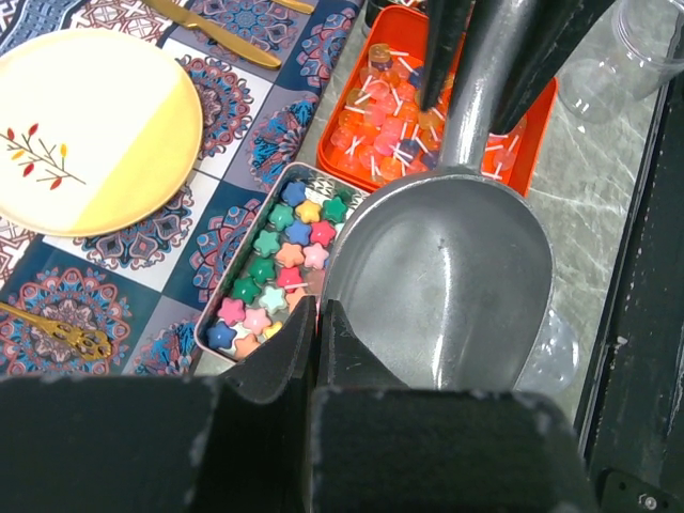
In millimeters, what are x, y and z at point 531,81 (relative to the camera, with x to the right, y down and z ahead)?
(57, -53, 123)

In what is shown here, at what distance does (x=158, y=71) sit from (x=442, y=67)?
36.5cm

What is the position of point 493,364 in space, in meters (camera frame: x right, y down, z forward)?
(0.061, 0.042, 0.165)

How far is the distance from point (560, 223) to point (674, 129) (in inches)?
7.48

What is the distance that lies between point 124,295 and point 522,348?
0.33 meters

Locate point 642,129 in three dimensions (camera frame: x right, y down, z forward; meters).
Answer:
(0.337, -0.144, 0.460)

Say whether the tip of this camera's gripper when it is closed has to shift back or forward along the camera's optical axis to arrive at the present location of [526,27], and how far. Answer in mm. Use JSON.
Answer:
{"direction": "back", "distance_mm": 31}

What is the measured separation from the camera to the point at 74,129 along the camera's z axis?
0.38 m

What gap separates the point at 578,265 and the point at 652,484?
0.669ft

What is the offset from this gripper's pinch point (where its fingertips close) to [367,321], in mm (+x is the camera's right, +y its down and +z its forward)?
(17, 8, 24)

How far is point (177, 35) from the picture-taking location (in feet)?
1.38

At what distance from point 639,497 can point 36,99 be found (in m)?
0.65

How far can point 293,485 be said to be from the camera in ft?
0.23

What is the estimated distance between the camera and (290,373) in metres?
0.08

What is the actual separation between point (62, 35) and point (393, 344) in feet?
1.45

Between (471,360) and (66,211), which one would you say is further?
(66,211)

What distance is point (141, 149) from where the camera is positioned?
15.11 inches

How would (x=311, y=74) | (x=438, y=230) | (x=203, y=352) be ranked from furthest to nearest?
1. (x=311, y=74)
2. (x=203, y=352)
3. (x=438, y=230)

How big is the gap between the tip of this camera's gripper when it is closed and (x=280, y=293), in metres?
0.21

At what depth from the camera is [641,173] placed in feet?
1.47

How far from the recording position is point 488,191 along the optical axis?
13.8cm

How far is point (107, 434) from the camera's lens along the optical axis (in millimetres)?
31

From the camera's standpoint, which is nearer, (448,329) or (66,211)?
(448,329)

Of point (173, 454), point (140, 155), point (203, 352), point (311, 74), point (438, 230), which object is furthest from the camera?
point (311, 74)

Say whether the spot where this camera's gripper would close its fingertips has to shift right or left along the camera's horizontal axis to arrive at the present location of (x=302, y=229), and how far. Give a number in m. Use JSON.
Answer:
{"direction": "left", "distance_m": 0.028}

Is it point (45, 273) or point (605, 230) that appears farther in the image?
point (605, 230)

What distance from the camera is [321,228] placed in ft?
1.24
